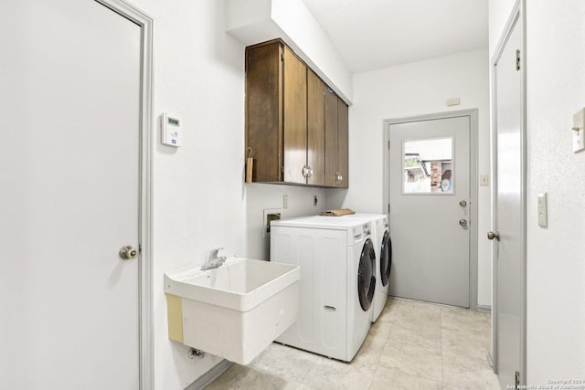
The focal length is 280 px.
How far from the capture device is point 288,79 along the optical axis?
2.12m

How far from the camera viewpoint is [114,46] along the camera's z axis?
1.28 metres

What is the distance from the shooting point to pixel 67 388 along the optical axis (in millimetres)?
1119

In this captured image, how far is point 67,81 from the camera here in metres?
1.12

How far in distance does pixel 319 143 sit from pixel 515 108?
156 centimetres

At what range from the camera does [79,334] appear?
1.16 metres

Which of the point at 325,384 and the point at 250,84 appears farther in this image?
the point at 250,84

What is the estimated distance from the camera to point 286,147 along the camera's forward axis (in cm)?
209

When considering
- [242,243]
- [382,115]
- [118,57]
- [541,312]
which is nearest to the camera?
[541,312]

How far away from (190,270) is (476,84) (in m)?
3.19

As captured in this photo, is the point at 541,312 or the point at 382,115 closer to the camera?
the point at 541,312

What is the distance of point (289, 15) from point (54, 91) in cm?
153

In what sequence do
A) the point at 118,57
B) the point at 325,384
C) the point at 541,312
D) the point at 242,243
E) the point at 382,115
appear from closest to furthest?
the point at 541,312
the point at 118,57
the point at 325,384
the point at 242,243
the point at 382,115

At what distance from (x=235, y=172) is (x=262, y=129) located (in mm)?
382

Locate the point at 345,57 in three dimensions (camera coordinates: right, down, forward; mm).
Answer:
(572, -1503, 3084)

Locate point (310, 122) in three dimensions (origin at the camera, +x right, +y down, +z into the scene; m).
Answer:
(0.16, -0.64, 2.50)

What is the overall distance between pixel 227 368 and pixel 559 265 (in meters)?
1.90

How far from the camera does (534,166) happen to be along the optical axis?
112cm

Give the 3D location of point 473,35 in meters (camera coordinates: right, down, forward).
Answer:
(1.68, -1.49, 2.64)

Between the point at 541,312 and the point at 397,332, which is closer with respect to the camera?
the point at 541,312

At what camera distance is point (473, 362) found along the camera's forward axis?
1.98 metres

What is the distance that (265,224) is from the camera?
233cm

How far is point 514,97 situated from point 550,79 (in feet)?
1.64
